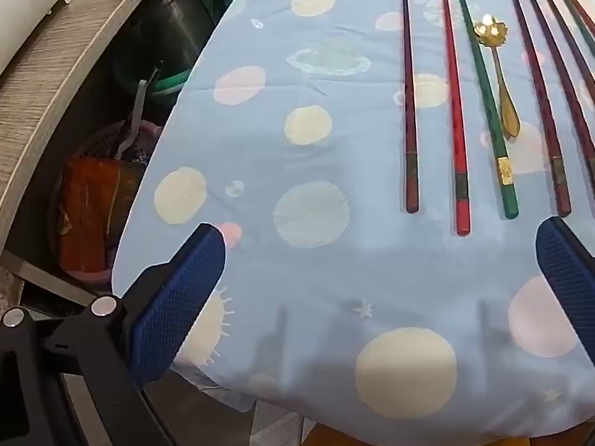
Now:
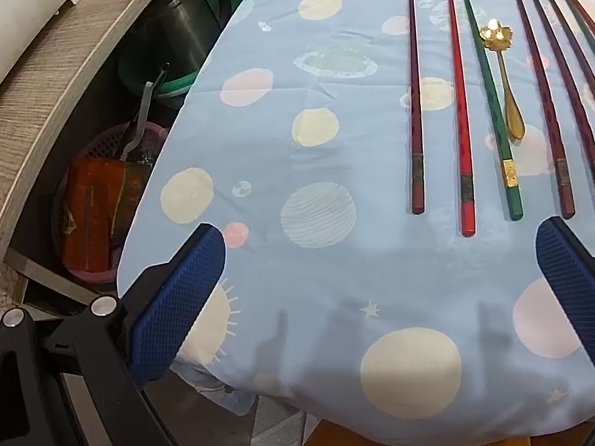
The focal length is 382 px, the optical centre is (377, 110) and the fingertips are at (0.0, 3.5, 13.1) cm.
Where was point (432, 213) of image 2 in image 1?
[426, 212]
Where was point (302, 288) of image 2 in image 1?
[297, 288]
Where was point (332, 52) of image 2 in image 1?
[325, 49]
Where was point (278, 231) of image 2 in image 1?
[271, 231]
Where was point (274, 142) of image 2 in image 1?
[267, 141]
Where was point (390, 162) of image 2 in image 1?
[384, 160]
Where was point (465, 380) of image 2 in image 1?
[463, 380]
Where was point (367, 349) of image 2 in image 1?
[361, 349]
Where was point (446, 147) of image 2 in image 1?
[440, 145]
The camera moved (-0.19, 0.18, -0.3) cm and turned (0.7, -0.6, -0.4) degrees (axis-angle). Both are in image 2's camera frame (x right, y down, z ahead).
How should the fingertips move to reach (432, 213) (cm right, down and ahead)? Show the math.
In image 1: (426, 212)
Lens distortion: small
Without the rotation = (426, 212) rotated by (-0.7, 0.6, 0.4) degrees = (430, 218)
Parallax in y = 218 - 213 = 5 px, too small to triangulate
Depth ~ 22.4 cm
Right of the camera ~ 3.3 cm
Down from the camera ~ 6.2 cm
Offset = (right, down, depth) - fingertips = (3.3, 6.2, 22.4) - (0.0, 3.5, 13.1) = (3.3, 2.7, 9.3) cm
Is that point where the fingertips would close? no
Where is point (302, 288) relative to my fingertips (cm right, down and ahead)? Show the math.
In image 1: (297, 288)
Lens distortion: too large to triangulate
Depth ~ 20.2 cm
Right of the camera ~ -4.3 cm
Down from the camera ~ 10.4 cm
Offset = (right, down, depth) - fingertips = (-4.3, 10.4, 20.2) - (0.0, 3.5, 13.1) = (-4.3, 6.9, 7.1) cm
Is that point where the fingertips would close? no
